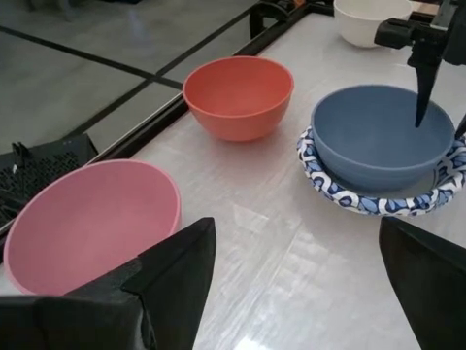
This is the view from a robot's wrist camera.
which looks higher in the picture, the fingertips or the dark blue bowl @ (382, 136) The dark blue bowl @ (382, 136).
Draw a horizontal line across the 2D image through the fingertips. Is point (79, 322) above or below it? Below.
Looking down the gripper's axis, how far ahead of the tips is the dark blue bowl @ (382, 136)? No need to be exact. 12in.
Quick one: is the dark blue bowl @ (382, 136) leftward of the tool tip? No.
